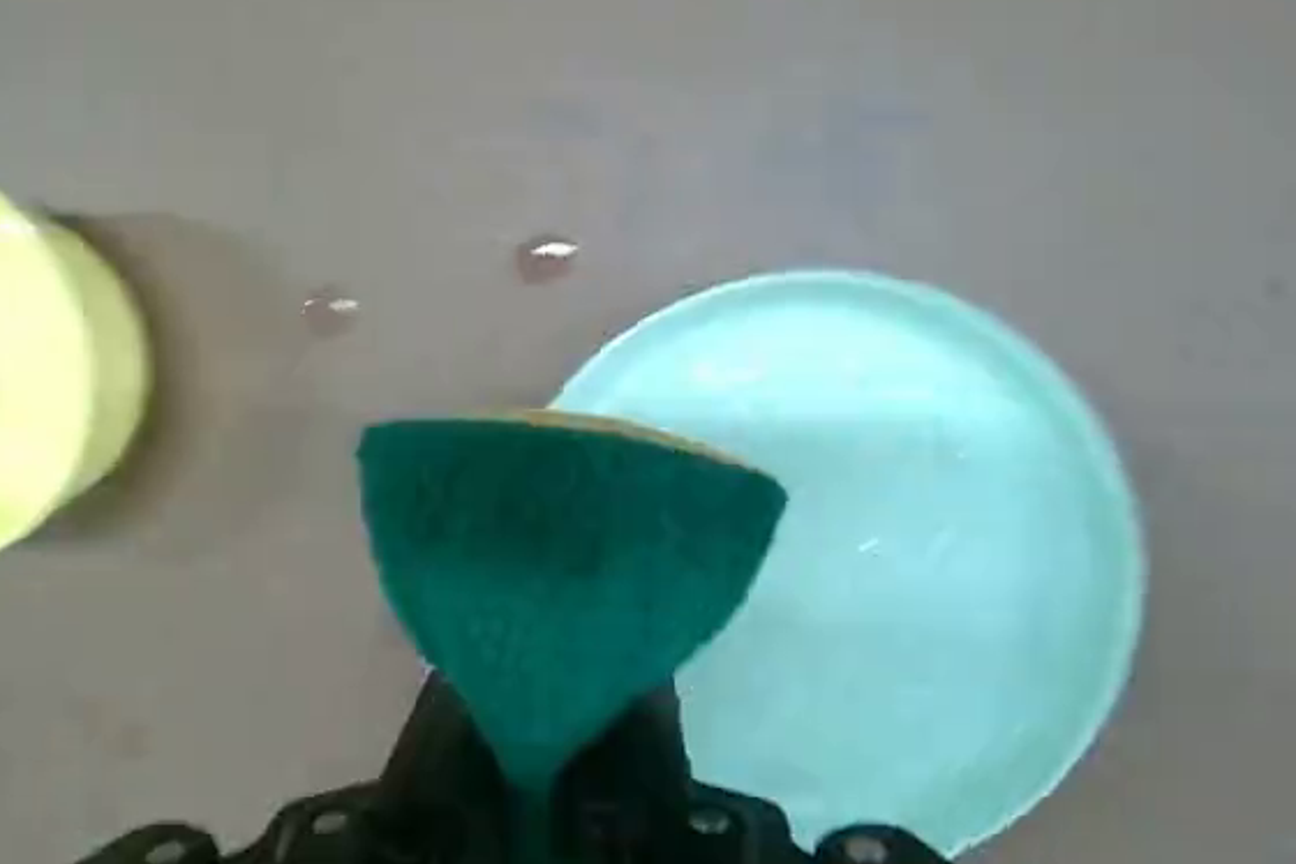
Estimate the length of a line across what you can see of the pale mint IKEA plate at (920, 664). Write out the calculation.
Physical size ≈ 17.6 cm
Edges: (777, 276), (991, 833)
Apparent size = √((991 - 777)² + (833 - 276)²) = 597 px
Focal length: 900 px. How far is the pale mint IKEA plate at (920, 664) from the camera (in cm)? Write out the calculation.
Depth = focal length × physical size / apparent size = 900 × 17.6 / 597 = 26.5 cm
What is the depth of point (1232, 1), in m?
0.24
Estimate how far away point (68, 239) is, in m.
0.28
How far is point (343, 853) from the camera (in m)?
0.10
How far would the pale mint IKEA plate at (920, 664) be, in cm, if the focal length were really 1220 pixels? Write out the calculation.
Depth = focal length × physical size / apparent size = 1220 × 17.6 / 597 = 36.0 cm
